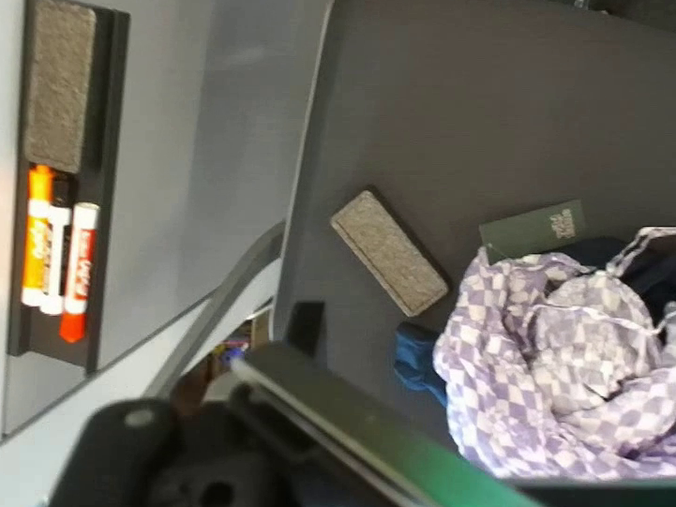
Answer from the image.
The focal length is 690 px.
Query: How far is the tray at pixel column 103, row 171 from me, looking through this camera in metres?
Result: 0.564
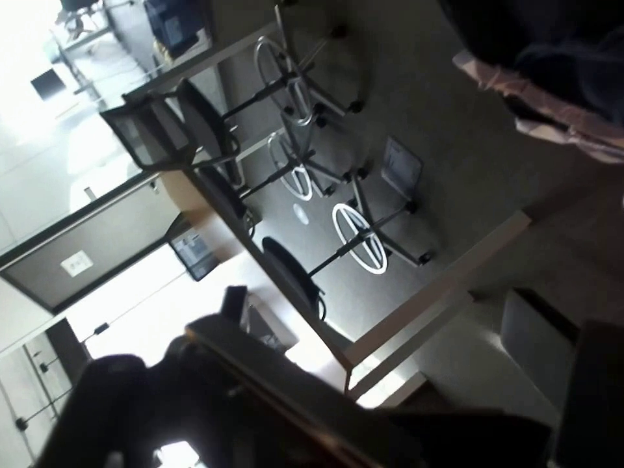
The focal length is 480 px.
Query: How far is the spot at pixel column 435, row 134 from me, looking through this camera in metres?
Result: 1.896
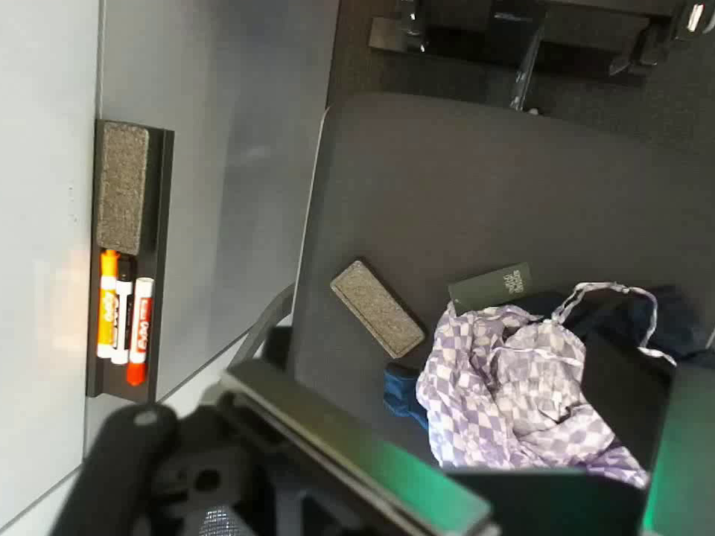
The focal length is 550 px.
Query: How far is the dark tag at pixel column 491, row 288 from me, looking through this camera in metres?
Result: 0.651
